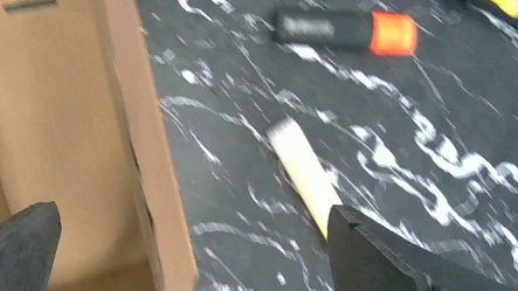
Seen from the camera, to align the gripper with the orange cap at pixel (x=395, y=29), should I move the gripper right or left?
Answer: right
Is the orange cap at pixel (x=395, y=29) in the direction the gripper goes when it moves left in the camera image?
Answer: no
